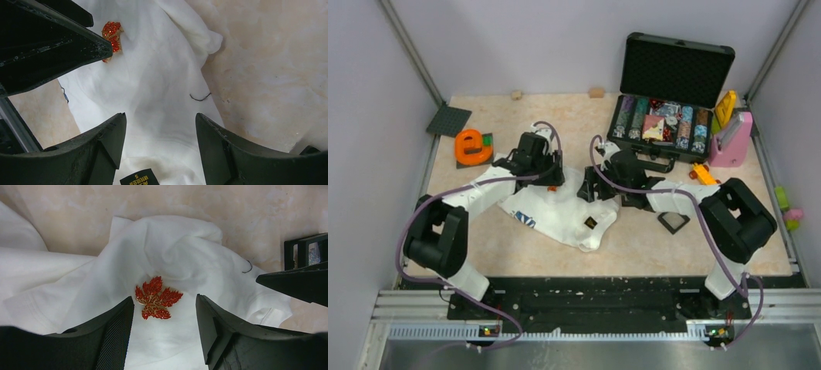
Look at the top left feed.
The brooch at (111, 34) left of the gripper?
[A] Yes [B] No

A

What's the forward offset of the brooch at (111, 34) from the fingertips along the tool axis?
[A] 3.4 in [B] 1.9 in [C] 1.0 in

A

